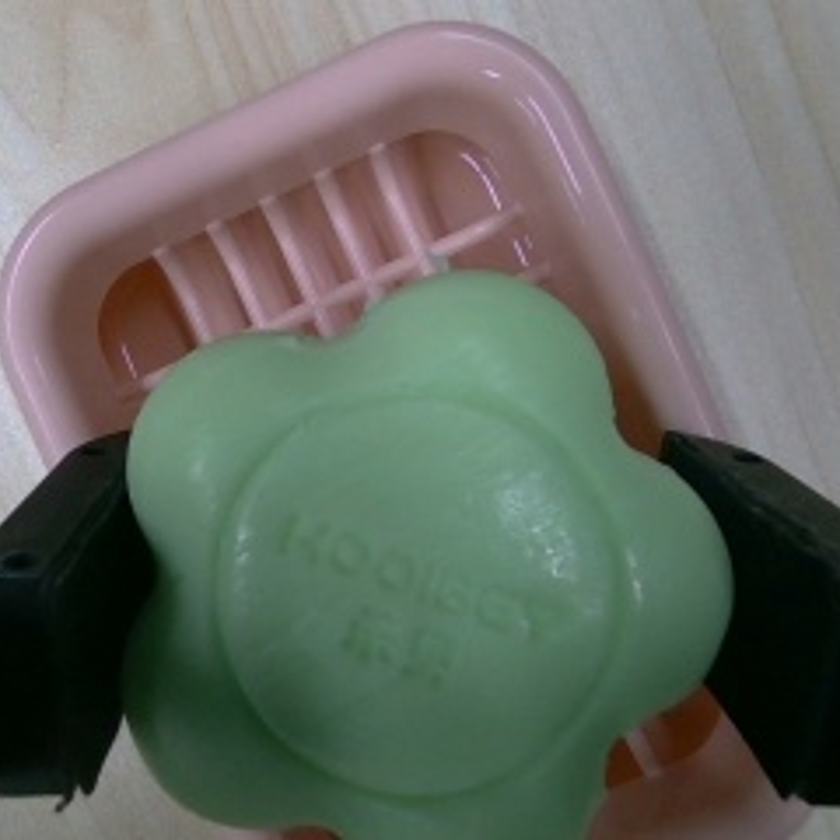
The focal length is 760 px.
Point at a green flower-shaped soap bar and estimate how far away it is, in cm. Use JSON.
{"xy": [439, 603], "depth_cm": 6.6}
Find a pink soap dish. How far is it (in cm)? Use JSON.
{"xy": [411, 166], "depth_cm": 11.3}
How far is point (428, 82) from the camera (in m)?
0.10
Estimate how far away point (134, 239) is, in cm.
10.3
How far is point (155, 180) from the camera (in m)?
0.10
